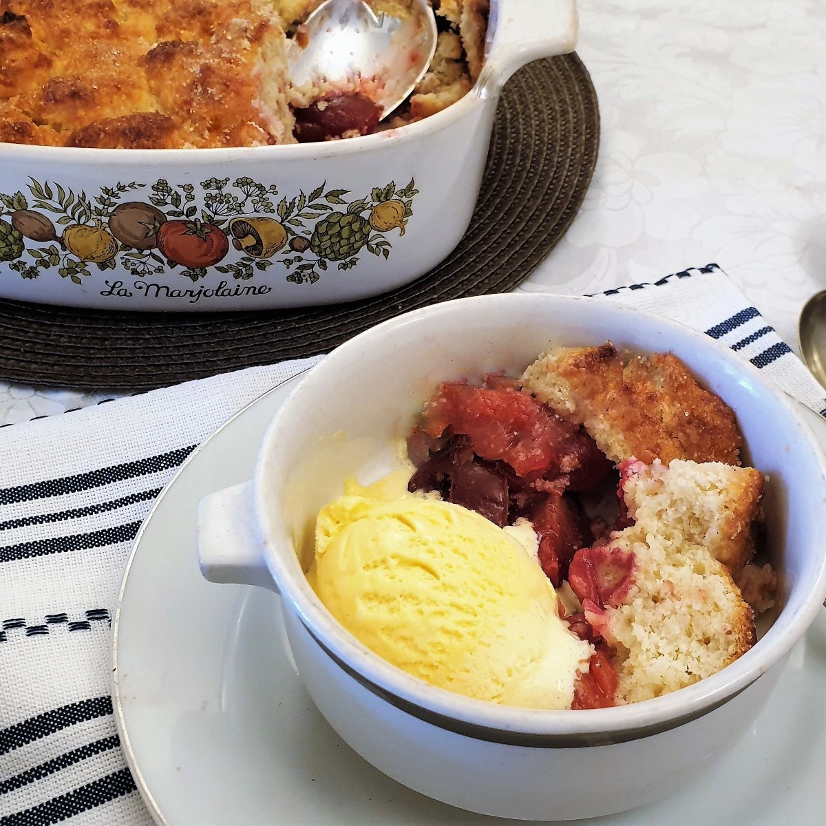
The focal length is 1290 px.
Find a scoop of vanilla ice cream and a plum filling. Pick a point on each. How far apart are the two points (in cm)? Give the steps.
Scoop of vanilla ice cream: pixel (445, 596), depth ≈ 27.6 cm
Plum filling: pixel (533, 487), depth ≈ 31.6 cm
Offset across the image ≈ 3.1 cm
Depth offset = 31.6 − 27.6 = 4.0 cm
Straight-line distance = √(offset across the image² + depth offset²) = √(3.1² + 4.0²) = 5.1 cm
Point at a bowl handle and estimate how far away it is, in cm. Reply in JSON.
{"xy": [231, 538], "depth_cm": 27.1}
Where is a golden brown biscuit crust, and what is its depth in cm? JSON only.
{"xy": [637, 405], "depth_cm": 30.8}
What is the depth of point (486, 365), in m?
0.326
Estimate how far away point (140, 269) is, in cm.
40.9
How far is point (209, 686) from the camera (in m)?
0.302
